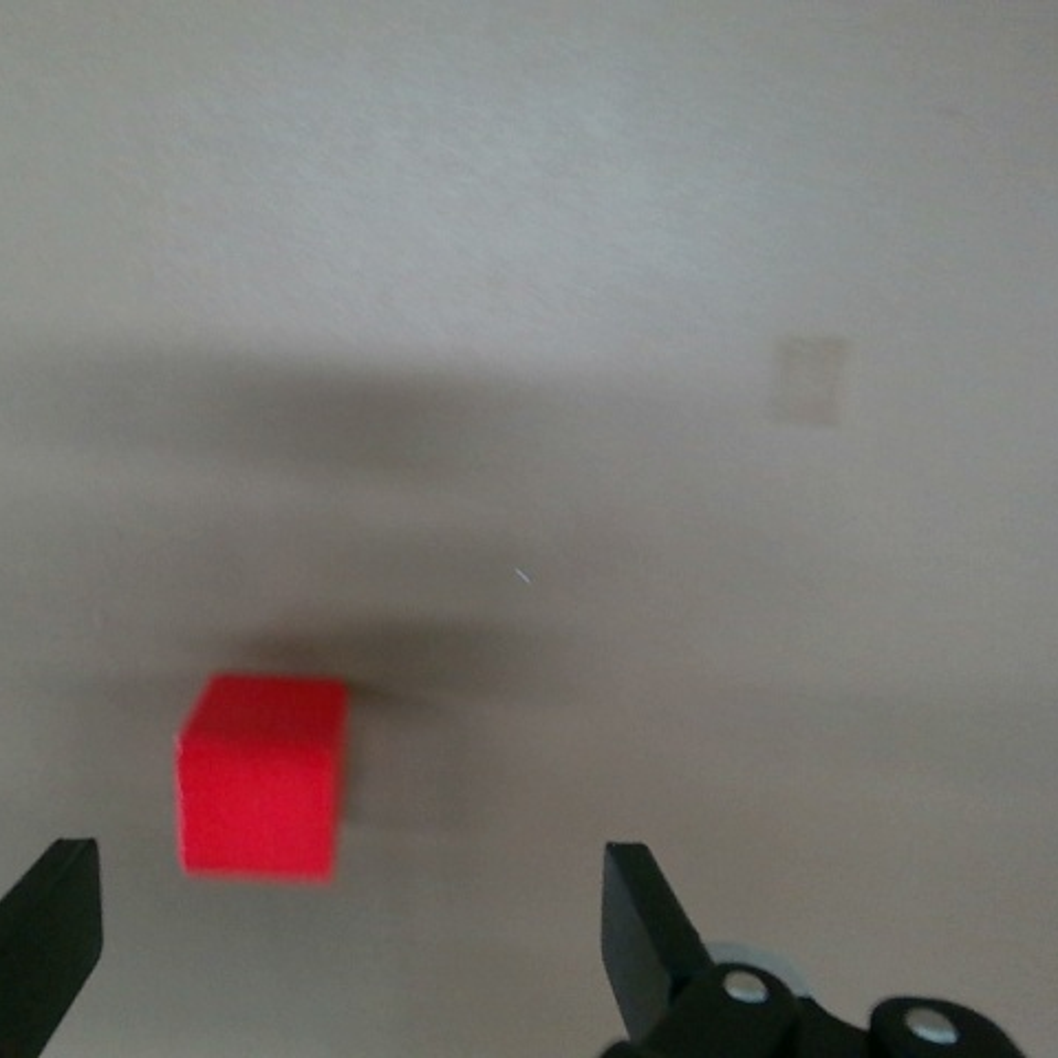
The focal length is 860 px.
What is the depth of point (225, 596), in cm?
30.4
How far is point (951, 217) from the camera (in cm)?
26.7
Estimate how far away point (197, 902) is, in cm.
33.8
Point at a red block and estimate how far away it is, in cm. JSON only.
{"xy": [261, 737], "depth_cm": 27.1}
